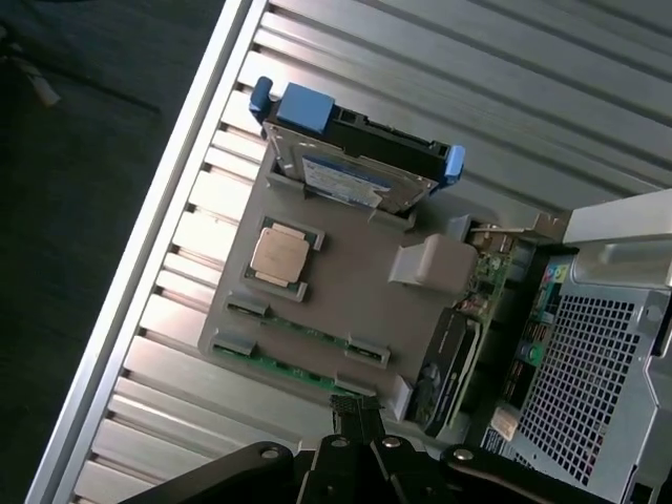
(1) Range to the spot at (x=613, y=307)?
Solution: Approximately 26.3 cm.
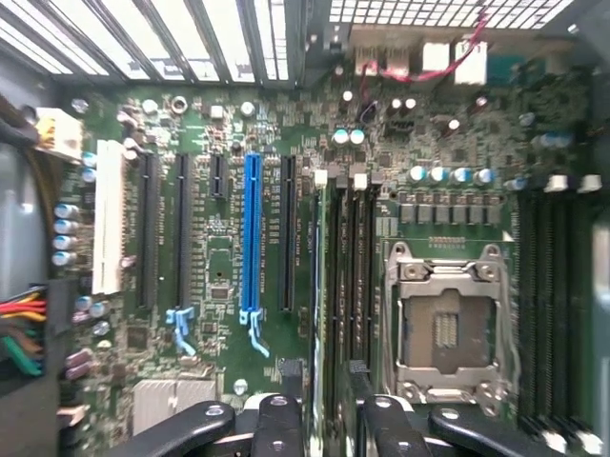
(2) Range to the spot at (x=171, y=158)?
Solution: Approximately 22.4 cm.
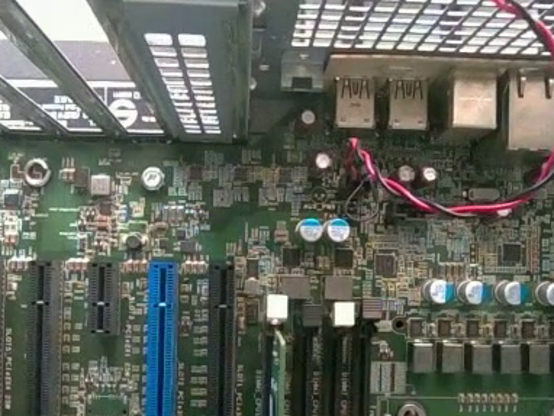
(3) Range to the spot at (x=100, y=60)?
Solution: Approximately 13.0 cm.
